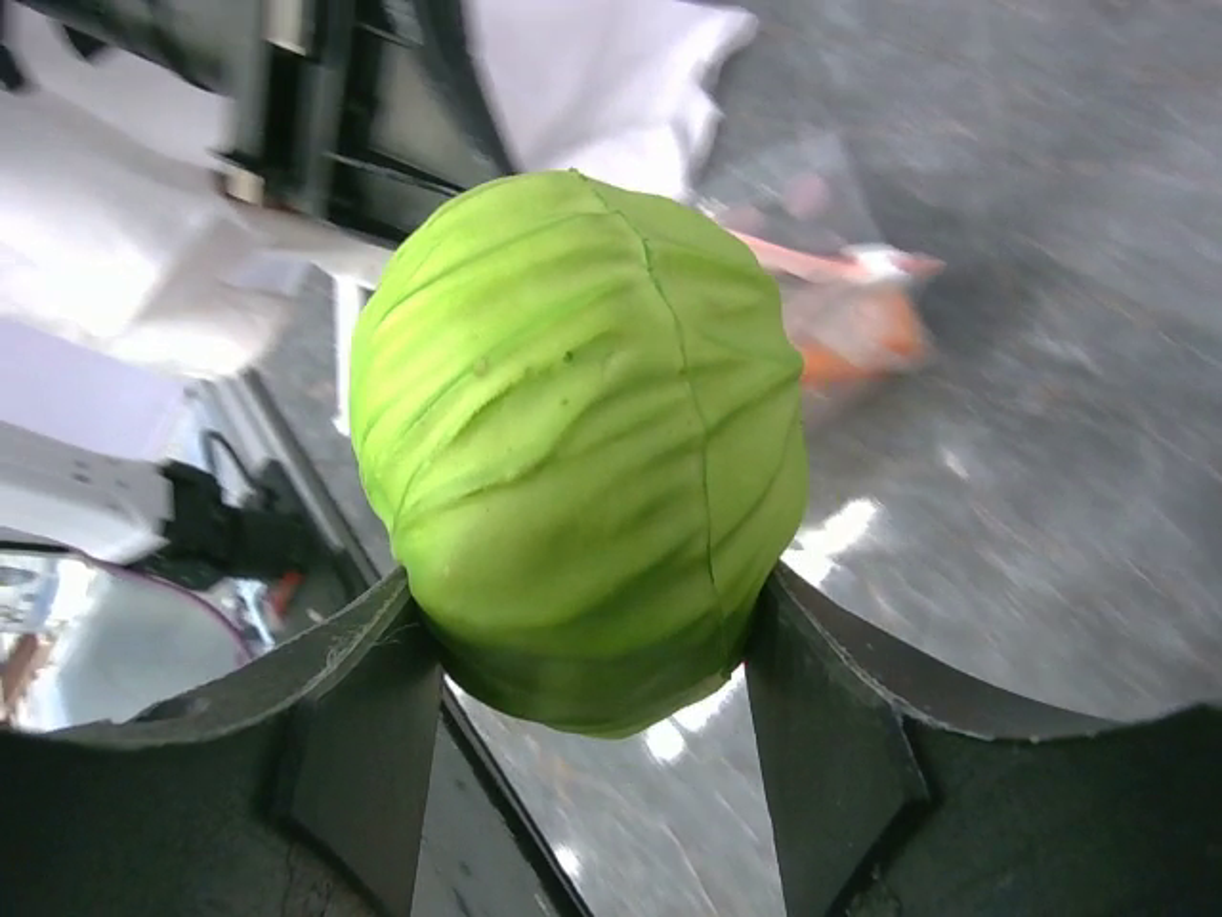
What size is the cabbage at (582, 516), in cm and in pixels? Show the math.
Physical span: about 8.9 cm
Edge pixels: (564, 173), (594, 734)
Span in pixels = sqrt((594 - 564)^2 + (734 - 173)^2) = 562 px
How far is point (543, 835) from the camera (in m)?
0.47
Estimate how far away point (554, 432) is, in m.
0.10
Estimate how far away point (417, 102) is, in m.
0.23
